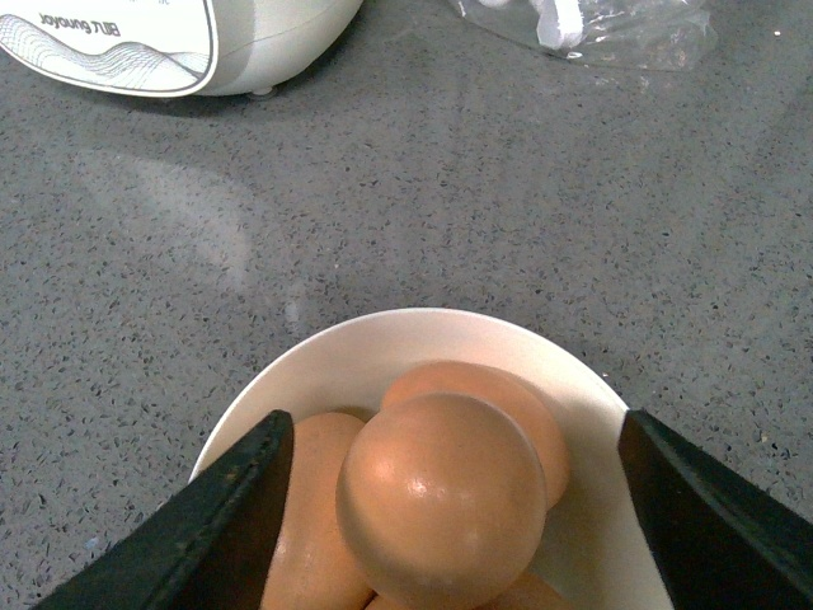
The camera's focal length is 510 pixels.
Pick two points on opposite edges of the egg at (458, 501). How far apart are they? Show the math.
Physical span: about 4.0 cm
Edges: (337, 501), (545, 501)
Span in the image = 545 - 337 = 208 px
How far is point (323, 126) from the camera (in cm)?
28.7
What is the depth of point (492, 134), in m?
0.281
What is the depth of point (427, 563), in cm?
8.7
